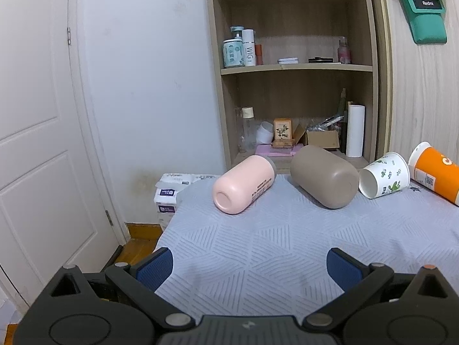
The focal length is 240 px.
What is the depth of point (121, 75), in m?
1.03
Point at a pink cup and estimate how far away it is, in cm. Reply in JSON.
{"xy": [243, 184], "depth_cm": 35.5}
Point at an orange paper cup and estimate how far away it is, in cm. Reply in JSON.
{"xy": [441, 176], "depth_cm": 33.4}
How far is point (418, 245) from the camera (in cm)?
25.8
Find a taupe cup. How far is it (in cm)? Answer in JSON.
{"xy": [323, 180], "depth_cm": 33.6}
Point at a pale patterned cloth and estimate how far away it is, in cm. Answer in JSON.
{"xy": [293, 246], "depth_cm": 29.3}
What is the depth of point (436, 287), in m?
0.07
